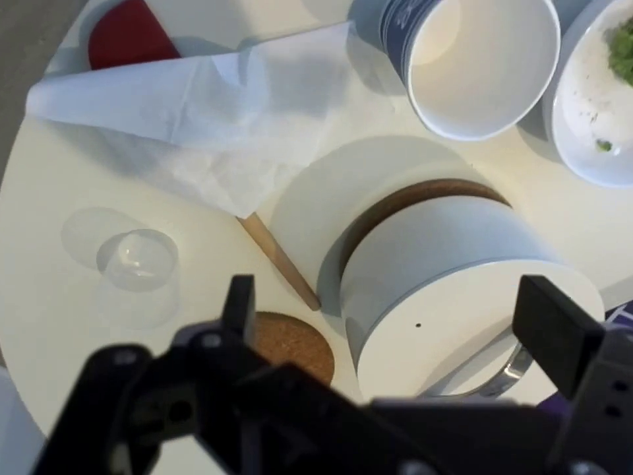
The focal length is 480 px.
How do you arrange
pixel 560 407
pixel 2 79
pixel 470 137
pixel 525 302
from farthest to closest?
pixel 2 79
pixel 560 407
pixel 470 137
pixel 525 302

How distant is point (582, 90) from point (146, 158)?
36.1 cm

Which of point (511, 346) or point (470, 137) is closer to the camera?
point (470, 137)

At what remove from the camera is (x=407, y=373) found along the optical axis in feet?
1.295

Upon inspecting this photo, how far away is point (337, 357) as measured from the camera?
1.873 feet

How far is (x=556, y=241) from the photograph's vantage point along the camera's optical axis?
51.5cm

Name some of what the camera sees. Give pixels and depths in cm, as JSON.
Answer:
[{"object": "white tissue", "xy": [223, 113], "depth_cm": 37.6}, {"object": "spatula", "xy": [280, 262], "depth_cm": 47.4}]

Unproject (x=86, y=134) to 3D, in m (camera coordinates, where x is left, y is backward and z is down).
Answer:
(0.182, -0.374, -0.081)

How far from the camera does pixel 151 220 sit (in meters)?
0.428

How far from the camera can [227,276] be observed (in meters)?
0.477

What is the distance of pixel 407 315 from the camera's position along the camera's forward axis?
0.359 meters

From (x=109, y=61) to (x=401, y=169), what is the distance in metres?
0.250

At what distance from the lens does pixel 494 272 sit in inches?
13.67

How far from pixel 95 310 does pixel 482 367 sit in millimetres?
366

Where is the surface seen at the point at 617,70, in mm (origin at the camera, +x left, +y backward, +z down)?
(-237, -395, -132)

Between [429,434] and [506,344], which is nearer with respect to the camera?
[429,434]

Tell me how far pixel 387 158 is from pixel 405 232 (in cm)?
7.1

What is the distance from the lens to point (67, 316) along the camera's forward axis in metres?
0.475
